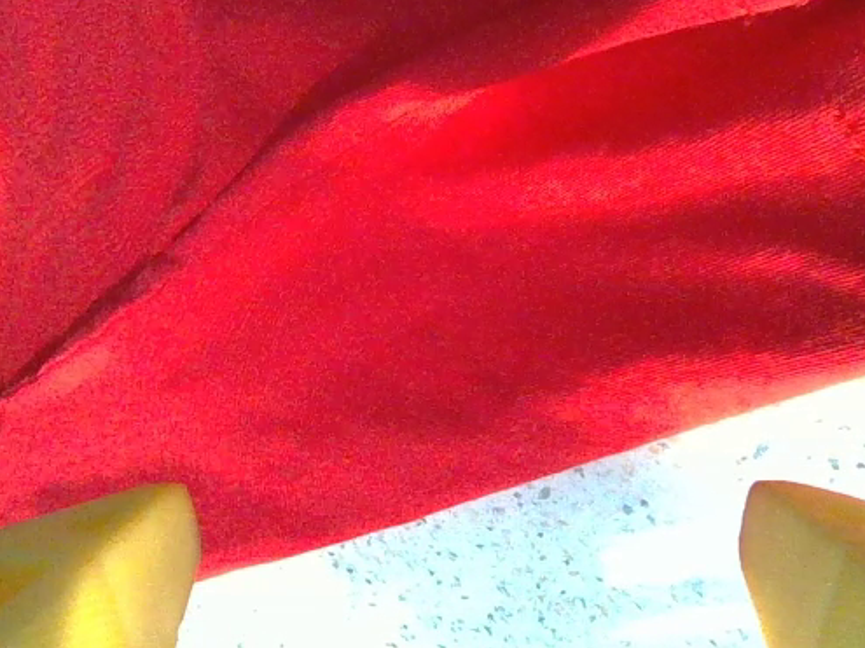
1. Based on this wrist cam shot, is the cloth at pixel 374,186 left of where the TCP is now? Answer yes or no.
Yes
